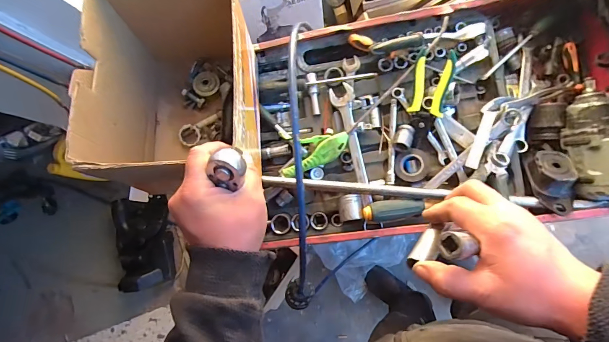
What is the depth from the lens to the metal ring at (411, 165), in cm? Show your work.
Edges: (411, 148), (411, 182)
True span parallel to the image plane ~ 6.0 cm
Span in the image = 182 - 148 = 34 px
Focal length ~ 320 px
Depth = focal length * true span / span in the image = 320 * 6.0 / 34 = 56.5 cm
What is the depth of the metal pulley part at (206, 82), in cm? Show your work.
Edges: (191, 83), (220, 83)
True span parallel to the image plane ~ 5.1 cm
Span in the image = 220 - 191 = 29 px
Depth = focal length * true span / span in the image = 320 * 5.1 / 29 = 56.3 cm
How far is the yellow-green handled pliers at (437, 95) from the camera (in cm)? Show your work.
Edges: (453, 51), (414, 146)
True span parallel to the image plane ~ 17.3 cm
Span in the image = sqrt((453 - 414)**2 + (146 - 51)**2) = 103 px
Depth = focal length * true span / span in the image = 320 * 17.3 / 103 = 53.7 cm
